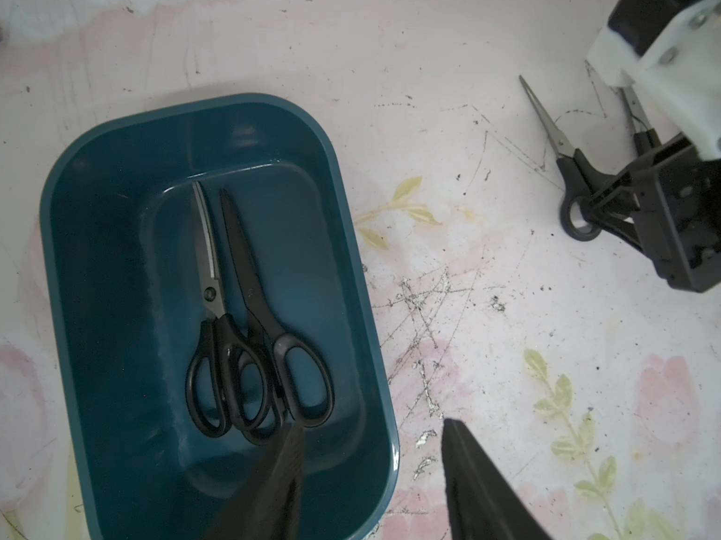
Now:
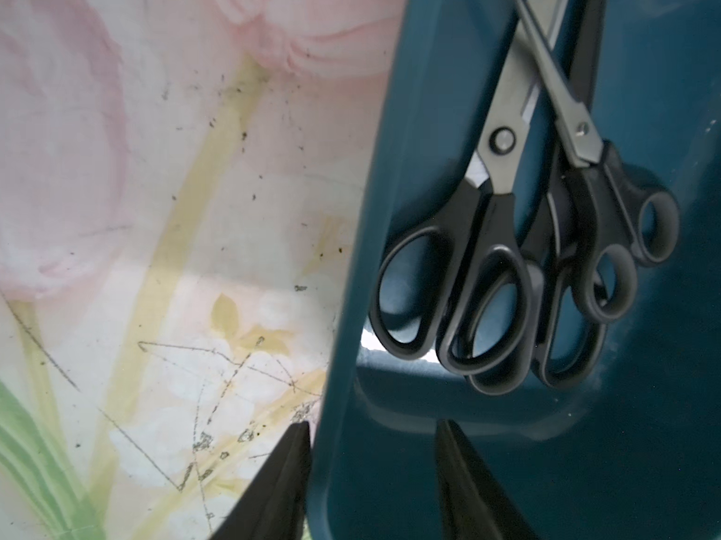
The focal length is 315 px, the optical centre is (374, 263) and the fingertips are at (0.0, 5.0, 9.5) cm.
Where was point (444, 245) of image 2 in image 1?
[213, 362]
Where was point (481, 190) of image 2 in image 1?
[211, 321]
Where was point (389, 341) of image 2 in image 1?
[208, 429]
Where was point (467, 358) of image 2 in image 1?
[247, 421]
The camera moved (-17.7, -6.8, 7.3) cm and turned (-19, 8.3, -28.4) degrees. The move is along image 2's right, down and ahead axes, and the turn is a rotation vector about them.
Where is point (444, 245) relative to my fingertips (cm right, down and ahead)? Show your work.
Match in image 1: (213, 362)
Lens distortion: small
Corrected for the turn = (213, 362) rotated by (19, -8.3, 28.4) degrees = (148, 155)
Disparity in x = 148 - 444 = -296 px
Pixels from centre = 148 - 374 = -226 px
Depth = (focal length * move right - pixels from centre * move ahead) / disparity = (315 * (-17.7) - (-226) * 7.3) / (-296) = (-5575.5 - (-1649.8)) / (-296) = -3925.7 / (-296) = 13.3 cm
Right of the camera = (x - centre x) * depth / focal length = (444 - 374) * 13.3 / 315 = 3.0 cm
Down from the camera = (y - centre y) * depth / focal length = (245 - 263) * 13.3 / 315 = -0.8 cm
Offset = (right, down, depth) - fingertips = (3.0, -0.8, 13.3) - (0.0, 5.0, 9.5) = (3.0, -5.8, 3.8) cm
Between the fingers? no
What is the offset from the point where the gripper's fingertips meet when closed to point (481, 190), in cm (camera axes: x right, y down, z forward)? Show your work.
Match in image 1: (211, 321)
Lens distortion: small
Corrected for the turn = (211, 321) rotated by (19, -8.3, 28.4) degrees = (159, 111)
Disparity in x = 159 - 481 = -322 px
Pixels from centre = 159 - 374 = -215 px
Depth = (focal length * move right - pixels from centre * move ahead) / disparity = (315 * (-17.7) - (-215) * 7.3) / (-322) = (-5575.5 - (-1569.5)) / (-322) = -4006 / (-322) = 12.4 cm
Right of the camera ≈ 4.3 cm
Down from the camera ≈ -2.7 cm
Offset = (right, down, depth) - fingertips = (4.3, -2.7, 12.4) - (0.0, 5.0, 9.5) = (4.3, -7.7, 2.9) cm
Between the fingers? no
